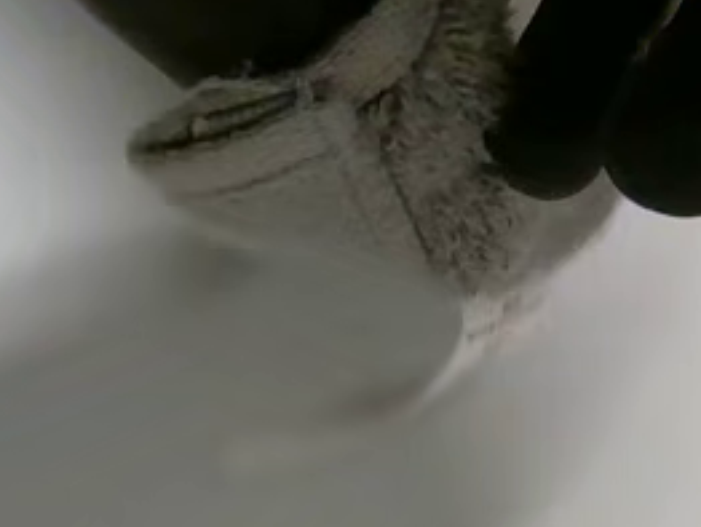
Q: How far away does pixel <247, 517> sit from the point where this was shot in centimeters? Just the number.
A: 20.0
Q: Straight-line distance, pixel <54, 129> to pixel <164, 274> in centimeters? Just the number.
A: 3.6
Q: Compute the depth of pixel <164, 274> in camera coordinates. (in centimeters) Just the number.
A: 21.8
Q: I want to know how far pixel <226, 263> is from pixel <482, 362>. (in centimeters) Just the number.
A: 6.5
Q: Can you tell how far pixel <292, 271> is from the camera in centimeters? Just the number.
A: 23.6
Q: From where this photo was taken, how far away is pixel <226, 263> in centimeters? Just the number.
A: 22.8
